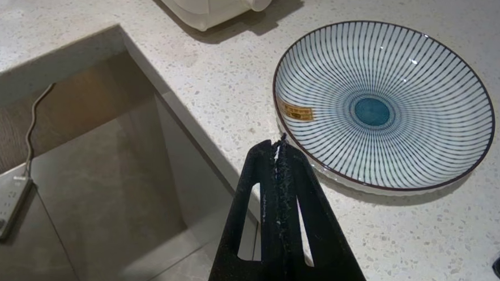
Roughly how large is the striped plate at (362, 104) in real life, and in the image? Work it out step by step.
Actual size ≈ 17.9 cm
Edges: (273, 87), (493, 129)
Apparent size = √((493 − 273)² + (129 − 87)²) = 224 px
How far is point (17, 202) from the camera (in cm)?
120.9
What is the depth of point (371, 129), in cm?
31.6
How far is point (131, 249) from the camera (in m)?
1.145
